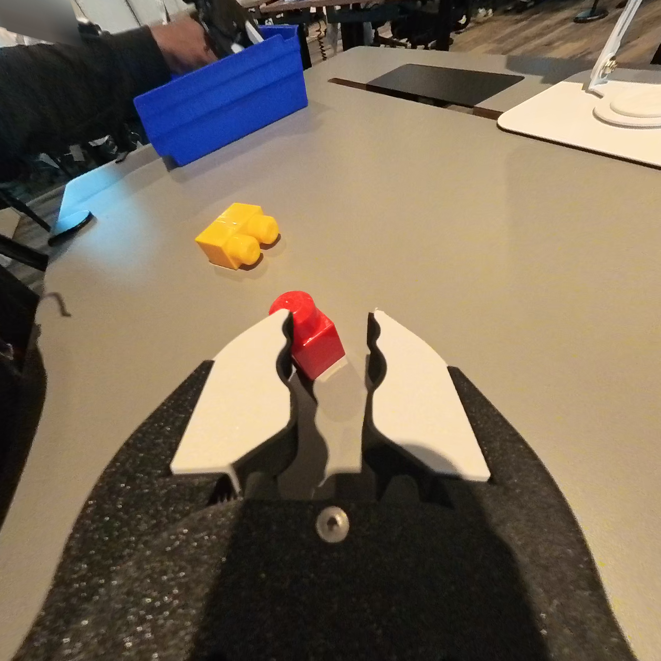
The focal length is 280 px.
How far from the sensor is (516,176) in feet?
0.869

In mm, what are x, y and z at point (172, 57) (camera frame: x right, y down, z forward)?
(-250, -433, 440)

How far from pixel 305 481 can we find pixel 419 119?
45.9 centimetres

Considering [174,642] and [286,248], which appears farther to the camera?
[286,248]

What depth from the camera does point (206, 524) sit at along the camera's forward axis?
1.90 inches

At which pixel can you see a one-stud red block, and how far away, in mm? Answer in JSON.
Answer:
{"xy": [314, 339], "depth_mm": 166}

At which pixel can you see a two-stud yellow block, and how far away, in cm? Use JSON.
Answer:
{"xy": [236, 236], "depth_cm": 26.4}

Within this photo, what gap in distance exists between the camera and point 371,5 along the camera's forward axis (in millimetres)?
1962

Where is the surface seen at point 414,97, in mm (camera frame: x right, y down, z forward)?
(134, -370, 440)

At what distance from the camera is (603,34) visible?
2292 mm

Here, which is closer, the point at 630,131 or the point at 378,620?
the point at 378,620

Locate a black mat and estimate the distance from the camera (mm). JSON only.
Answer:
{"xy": [443, 82], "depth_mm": 437}

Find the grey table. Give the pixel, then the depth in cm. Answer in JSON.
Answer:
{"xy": [465, 232], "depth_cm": 23.8}

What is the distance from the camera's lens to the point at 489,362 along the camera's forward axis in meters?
0.171

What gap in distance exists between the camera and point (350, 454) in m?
0.159

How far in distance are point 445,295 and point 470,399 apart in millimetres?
144

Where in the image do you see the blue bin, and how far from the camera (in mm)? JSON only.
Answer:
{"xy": [221, 103], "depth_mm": 454}

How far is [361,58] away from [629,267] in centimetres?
73.0

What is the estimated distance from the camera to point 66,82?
37.3cm

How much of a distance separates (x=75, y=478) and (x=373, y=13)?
3016 mm

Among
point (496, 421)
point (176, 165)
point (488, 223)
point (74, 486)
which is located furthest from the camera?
point (176, 165)

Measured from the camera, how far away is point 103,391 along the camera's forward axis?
0.755 feet
